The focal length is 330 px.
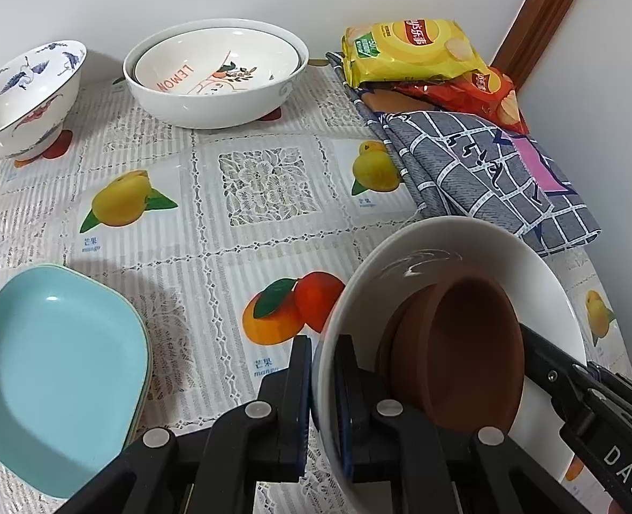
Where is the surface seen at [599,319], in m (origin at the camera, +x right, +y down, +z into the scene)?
(0.365, 0.080, 0.302)

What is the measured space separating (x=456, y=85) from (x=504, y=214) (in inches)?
9.39

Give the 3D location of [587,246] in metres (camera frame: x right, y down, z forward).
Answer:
(0.496, -0.021, 0.450)

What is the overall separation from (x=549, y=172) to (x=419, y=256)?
0.377 metres

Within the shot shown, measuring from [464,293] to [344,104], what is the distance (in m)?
0.330

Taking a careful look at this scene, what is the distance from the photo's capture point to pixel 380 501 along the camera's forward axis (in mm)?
77

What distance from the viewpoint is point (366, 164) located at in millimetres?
327

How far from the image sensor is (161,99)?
0.239 m

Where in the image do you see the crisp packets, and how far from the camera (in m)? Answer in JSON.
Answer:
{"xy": [411, 50], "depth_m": 0.340}

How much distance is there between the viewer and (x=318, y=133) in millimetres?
338

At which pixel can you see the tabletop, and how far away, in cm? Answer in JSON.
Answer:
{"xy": [267, 178], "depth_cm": 29.4}

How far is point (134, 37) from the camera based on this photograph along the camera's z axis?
30.6 centimetres

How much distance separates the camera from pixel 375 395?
0.083 metres

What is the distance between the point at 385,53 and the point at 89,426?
468mm

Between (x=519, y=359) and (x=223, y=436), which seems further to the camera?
(x=519, y=359)

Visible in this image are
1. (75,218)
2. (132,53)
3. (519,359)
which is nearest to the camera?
(519,359)

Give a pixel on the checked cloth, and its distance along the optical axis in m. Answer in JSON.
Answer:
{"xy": [481, 167], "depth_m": 0.324}

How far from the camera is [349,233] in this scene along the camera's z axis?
283mm

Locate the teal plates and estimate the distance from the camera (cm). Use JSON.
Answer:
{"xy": [53, 371], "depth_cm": 16.4}

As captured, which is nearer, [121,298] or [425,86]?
[121,298]

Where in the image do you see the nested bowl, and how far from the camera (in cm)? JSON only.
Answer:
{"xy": [219, 66], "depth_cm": 35.2}

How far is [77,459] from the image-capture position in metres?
0.140
